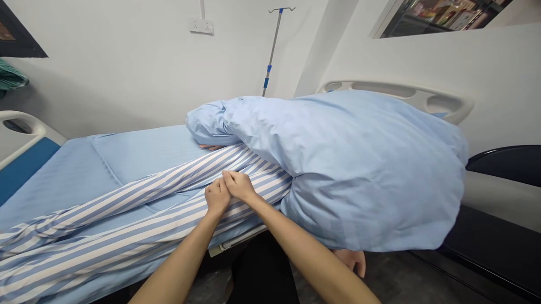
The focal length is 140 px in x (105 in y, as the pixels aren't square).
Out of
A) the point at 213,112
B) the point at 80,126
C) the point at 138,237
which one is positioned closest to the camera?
the point at 138,237

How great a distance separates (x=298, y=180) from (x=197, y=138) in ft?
1.867

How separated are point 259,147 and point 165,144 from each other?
0.613 metres

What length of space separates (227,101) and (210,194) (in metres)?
0.545

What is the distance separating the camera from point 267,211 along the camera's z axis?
0.984 feet

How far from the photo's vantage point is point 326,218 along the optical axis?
34.4cm

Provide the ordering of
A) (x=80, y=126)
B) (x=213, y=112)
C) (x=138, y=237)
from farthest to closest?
(x=80, y=126) > (x=213, y=112) > (x=138, y=237)

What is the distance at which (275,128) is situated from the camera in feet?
1.285

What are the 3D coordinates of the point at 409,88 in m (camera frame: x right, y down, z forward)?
(0.808, -0.511, 1.046)

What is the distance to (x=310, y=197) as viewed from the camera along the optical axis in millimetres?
356

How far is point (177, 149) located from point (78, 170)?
405 mm

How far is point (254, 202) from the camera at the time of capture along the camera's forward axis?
1.014 ft

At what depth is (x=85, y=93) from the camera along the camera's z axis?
1030 mm

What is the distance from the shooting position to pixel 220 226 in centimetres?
34.5

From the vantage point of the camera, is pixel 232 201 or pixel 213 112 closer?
pixel 232 201

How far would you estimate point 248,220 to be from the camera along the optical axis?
1.346 ft

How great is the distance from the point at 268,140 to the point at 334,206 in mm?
242

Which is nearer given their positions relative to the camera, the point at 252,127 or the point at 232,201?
the point at 232,201

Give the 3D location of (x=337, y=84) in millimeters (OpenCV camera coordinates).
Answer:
(528, -737, 1276)

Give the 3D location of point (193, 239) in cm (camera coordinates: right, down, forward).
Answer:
(-14.0, 21.2, 23.2)

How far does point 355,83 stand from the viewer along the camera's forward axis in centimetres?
124.7

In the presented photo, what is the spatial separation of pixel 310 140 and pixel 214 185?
279 mm

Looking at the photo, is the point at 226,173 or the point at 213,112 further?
the point at 213,112
